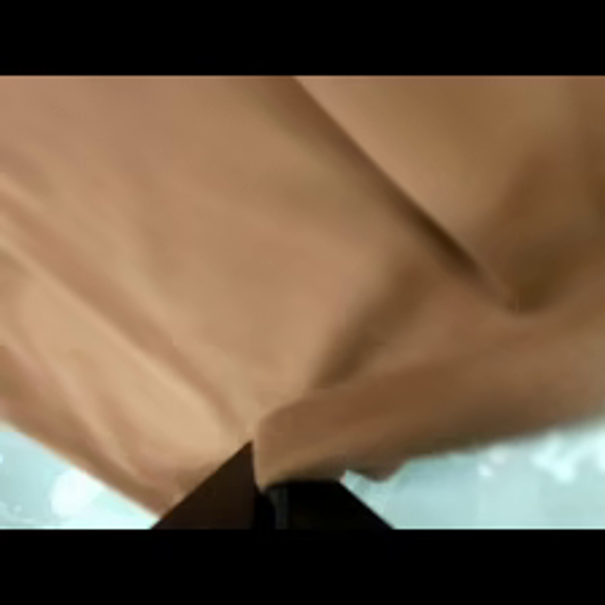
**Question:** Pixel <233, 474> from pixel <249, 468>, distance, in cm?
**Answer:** 0.6 cm

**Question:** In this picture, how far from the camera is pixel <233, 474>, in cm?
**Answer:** 16.3 cm

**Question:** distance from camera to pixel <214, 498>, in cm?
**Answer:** 14.7 cm

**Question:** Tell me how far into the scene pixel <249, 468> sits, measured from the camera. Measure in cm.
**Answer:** 16.7 cm

